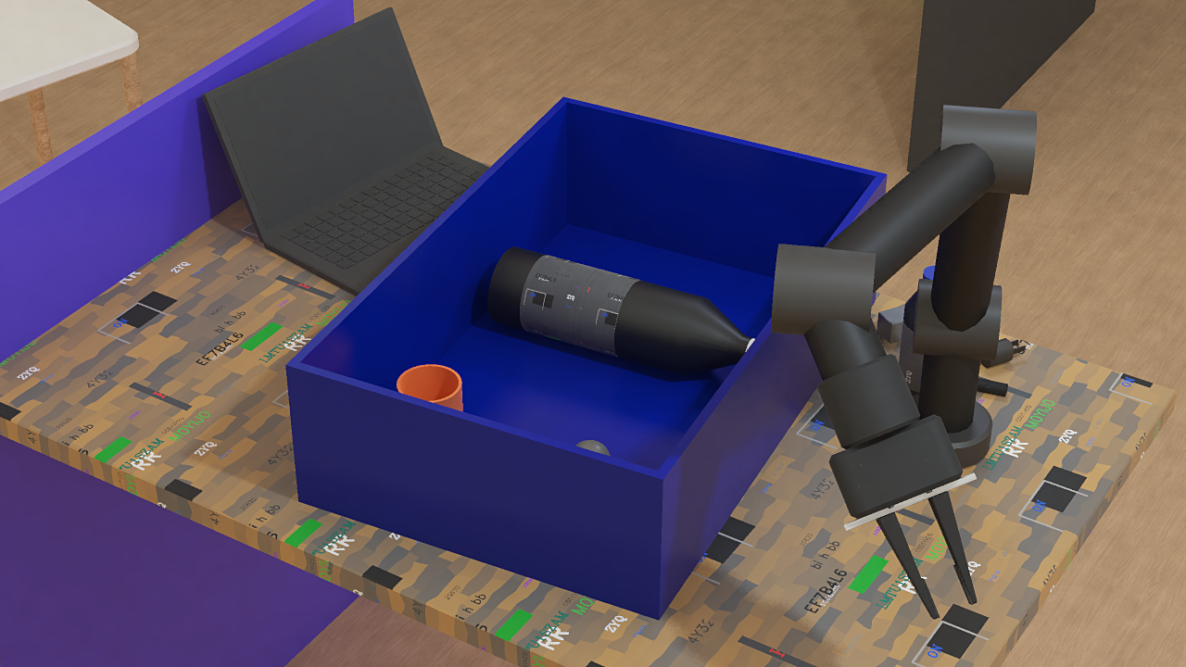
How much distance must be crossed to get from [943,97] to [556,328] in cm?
195.9

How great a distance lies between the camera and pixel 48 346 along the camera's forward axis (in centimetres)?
240.7

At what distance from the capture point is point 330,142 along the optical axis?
263.5 cm

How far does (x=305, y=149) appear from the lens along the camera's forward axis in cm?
261.0

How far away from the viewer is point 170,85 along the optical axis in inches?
178.54

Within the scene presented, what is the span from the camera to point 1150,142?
4.359 meters

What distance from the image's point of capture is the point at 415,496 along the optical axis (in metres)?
2.105

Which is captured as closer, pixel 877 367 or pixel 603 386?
pixel 877 367

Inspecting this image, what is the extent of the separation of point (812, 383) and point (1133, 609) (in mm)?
1112

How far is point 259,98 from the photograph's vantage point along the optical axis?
2.566 metres

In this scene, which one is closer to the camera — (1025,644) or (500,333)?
(500,333)

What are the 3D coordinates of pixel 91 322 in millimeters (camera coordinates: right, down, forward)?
(-567, -12, 2446)

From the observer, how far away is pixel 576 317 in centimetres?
235.2

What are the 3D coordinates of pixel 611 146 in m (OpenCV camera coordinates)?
(0.021, -0.218, 2.528)

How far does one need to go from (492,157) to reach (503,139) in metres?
0.073

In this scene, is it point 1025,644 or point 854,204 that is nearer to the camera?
point 854,204

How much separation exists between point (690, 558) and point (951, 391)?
0.331m
